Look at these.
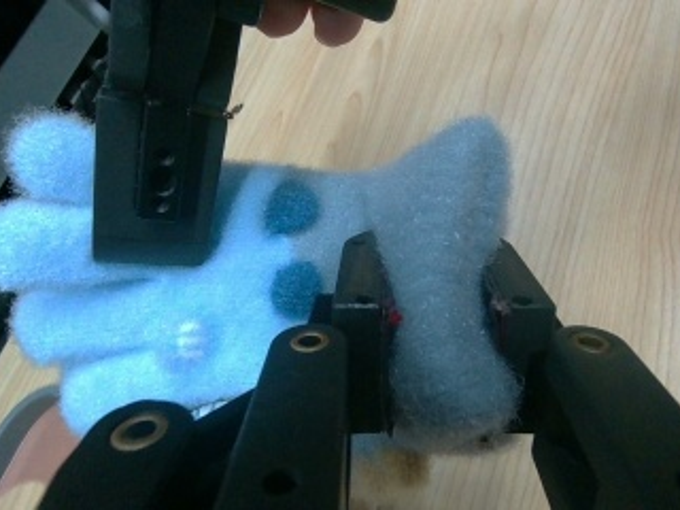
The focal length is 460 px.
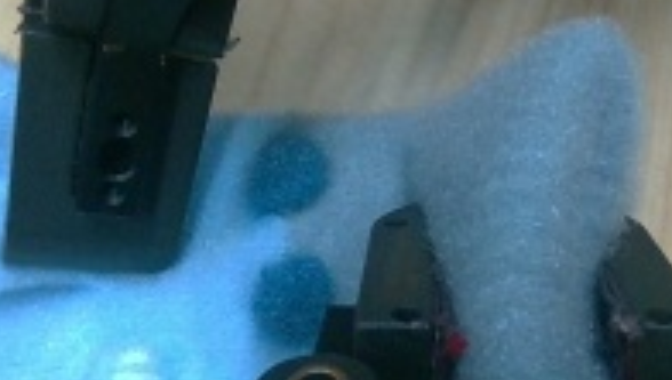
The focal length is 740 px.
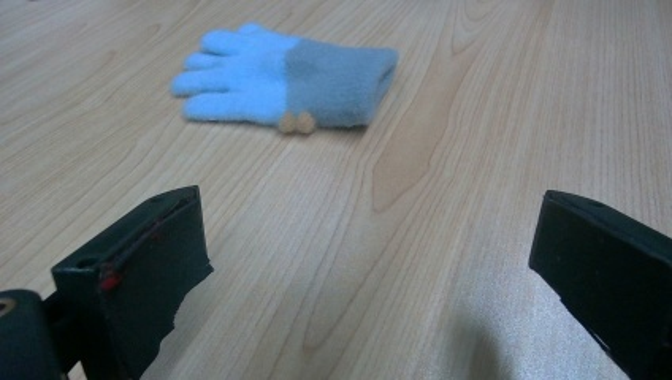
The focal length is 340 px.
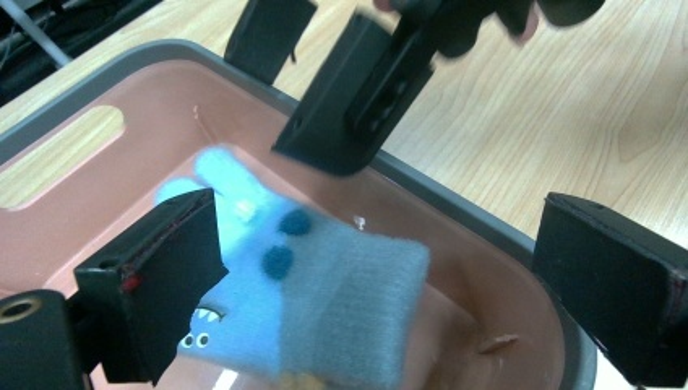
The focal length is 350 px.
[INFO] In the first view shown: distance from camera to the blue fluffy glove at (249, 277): 0.106 m.
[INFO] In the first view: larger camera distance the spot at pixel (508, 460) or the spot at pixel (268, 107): The spot at pixel (268, 107).
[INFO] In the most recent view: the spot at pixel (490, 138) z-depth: 0.246 m.
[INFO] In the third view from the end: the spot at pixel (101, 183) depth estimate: 0.112 m.
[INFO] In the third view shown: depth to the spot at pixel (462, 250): 0.125 m.
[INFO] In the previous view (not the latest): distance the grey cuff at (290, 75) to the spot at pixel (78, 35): 0.201 m.
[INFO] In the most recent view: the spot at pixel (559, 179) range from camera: 0.224 m.
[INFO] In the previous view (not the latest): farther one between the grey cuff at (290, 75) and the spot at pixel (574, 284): The grey cuff at (290, 75).
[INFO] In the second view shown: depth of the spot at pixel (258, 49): 0.197 m.
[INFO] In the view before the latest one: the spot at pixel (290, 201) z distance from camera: 0.145 m.
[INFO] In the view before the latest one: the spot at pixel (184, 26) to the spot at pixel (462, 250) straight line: 0.256 m.
